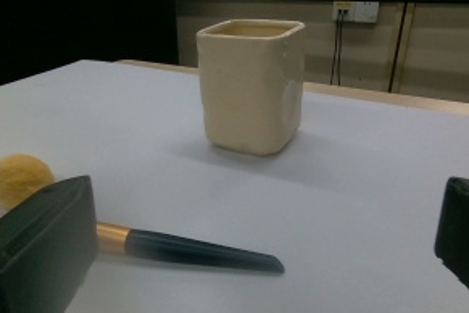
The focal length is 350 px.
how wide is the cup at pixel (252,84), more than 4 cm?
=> Yep.
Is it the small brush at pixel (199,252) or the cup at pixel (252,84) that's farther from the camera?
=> I think the cup.
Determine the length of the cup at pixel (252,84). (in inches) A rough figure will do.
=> Looks like 5 in.
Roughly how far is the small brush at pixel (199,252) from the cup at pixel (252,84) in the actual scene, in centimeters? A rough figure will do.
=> Approximately 15 cm.
